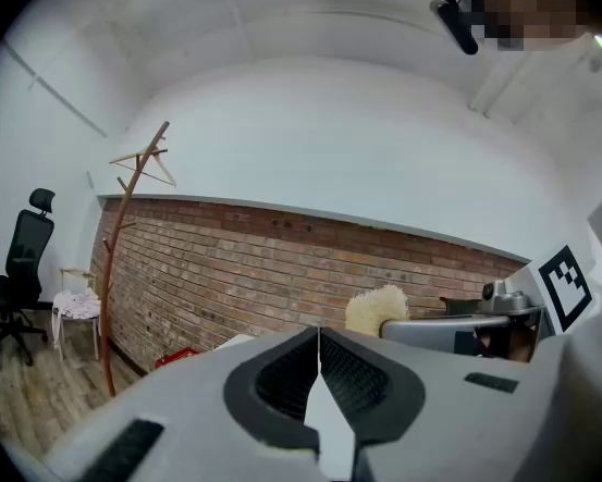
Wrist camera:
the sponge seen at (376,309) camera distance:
13.1 cm.
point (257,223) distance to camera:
92.1 cm.
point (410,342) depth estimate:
9.4 cm.
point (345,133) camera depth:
78.4 cm.
